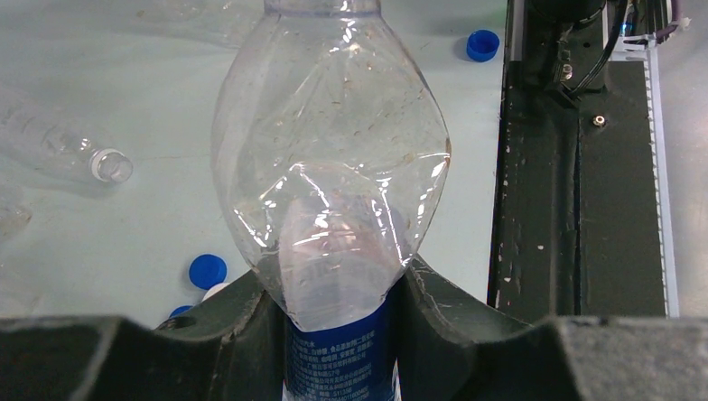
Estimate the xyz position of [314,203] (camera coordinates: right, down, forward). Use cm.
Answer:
(-0.9, 0.1, 8.7)

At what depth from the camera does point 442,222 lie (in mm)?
333

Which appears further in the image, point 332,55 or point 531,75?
point 531,75

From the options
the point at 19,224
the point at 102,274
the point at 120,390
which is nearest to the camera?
the point at 120,390

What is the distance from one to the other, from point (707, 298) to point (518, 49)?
0.851ft

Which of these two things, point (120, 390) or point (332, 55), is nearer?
point (120, 390)

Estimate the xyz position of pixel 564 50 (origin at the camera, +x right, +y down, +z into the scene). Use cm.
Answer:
(19.9, -14.2, 36.5)

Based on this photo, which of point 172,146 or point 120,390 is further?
point 172,146

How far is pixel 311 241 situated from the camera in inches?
3.37

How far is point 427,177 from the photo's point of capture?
102mm

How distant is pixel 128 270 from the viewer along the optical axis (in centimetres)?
35.2

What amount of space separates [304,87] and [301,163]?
0.67 inches

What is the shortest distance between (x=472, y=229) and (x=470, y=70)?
0.538 ft

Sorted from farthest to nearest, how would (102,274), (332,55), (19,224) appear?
(19,224) > (102,274) > (332,55)

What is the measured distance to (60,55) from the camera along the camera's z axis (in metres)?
0.465

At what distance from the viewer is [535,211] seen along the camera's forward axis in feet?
1.062

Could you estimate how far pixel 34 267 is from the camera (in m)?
0.365

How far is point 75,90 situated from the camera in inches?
17.37

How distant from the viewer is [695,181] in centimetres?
31.7

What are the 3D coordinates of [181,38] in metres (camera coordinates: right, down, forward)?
(-0.202, -0.190, 0.450)

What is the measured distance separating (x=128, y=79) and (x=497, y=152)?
40.6cm

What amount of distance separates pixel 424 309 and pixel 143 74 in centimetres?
46.8

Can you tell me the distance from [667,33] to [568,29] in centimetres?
9.2
